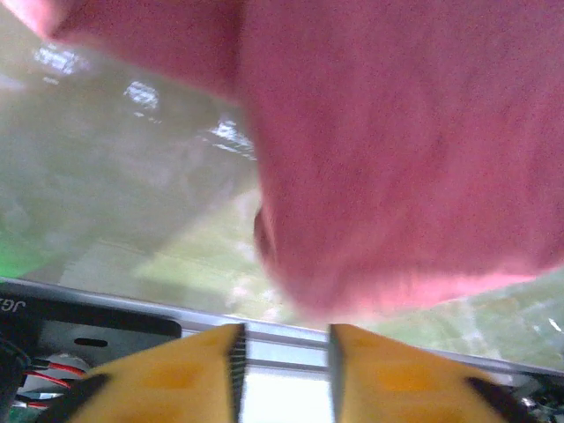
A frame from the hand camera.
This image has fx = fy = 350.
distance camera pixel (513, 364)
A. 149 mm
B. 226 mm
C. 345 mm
C.
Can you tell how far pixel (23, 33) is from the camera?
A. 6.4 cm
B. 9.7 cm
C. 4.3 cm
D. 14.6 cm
B.
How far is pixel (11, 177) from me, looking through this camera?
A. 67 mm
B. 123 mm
B.
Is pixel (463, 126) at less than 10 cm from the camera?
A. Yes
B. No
B.
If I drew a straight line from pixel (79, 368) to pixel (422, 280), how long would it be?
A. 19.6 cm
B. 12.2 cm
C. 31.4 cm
A.
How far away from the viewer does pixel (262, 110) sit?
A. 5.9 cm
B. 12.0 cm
B.
